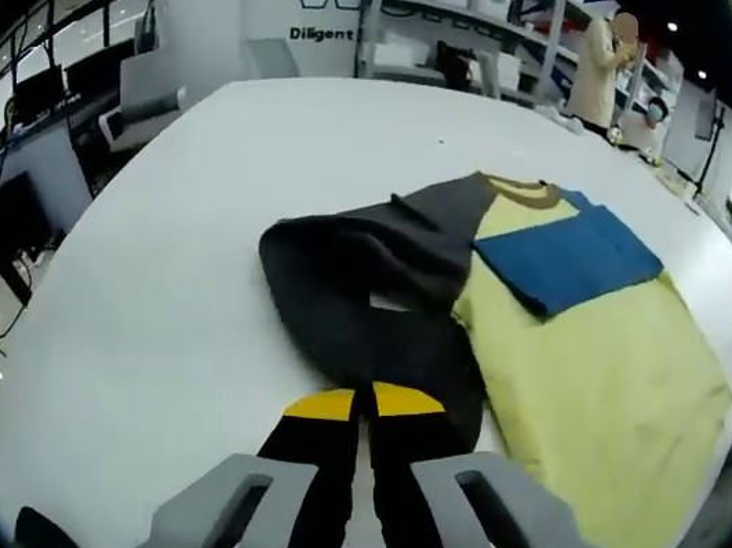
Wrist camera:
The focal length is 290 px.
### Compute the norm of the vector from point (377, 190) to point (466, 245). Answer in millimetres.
111

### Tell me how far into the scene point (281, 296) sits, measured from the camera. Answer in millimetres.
169

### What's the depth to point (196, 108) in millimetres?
515

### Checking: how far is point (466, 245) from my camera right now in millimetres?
229

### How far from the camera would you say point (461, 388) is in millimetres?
148

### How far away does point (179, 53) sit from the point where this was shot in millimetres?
1354

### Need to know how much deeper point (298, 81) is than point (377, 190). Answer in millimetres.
423

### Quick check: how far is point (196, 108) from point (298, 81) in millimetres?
332

